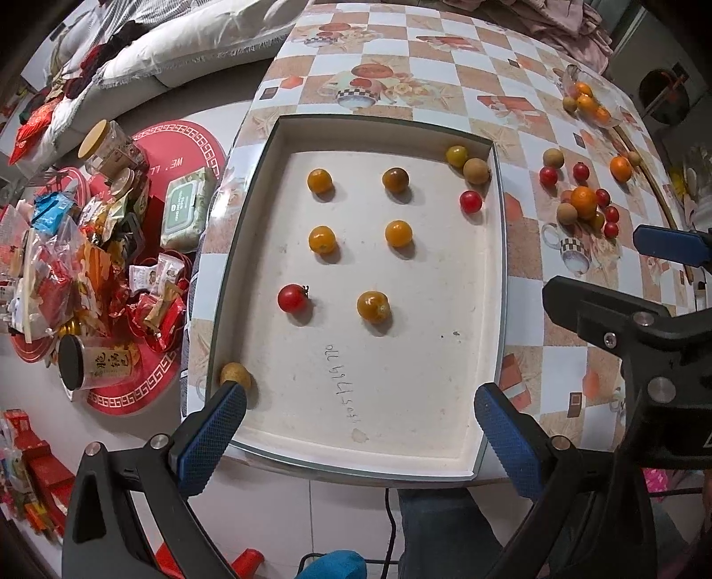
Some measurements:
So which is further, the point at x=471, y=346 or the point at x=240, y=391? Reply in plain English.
Of the point at x=471, y=346 and the point at x=240, y=391, the more remote from the camera is the point at x=471, y=346.
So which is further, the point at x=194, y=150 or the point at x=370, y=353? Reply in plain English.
Of the point at x=194, y=150 and the point at x=370, y=353, the more remote from the camera is the point at x=194, y=150.
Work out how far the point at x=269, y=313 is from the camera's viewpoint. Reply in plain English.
The point at x=269, y=313 is at a depth of 0.214 m.
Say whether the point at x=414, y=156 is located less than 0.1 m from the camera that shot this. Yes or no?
No
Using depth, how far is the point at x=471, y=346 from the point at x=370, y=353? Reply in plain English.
A string stretched from the point at x=471, y=346 to the point at x=370, y=353 would measure 0.081 m.
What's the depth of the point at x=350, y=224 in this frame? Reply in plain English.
In this image, the depth of the point at x=350, y=224 is roughly 0.224 m.
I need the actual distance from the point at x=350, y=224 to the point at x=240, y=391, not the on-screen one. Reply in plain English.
distance from the point at x=350, y=224 to the point at x=240, y=391 is roughly 0.165 m
